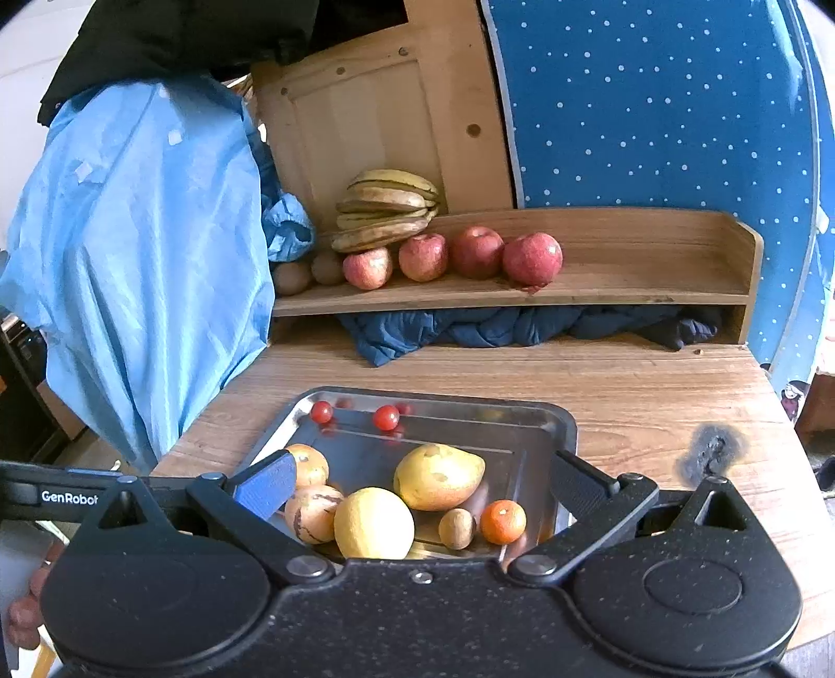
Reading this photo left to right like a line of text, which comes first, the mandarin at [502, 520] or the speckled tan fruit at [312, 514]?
the speckled tan fruit
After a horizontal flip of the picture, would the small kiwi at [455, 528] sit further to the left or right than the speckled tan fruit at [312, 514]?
left
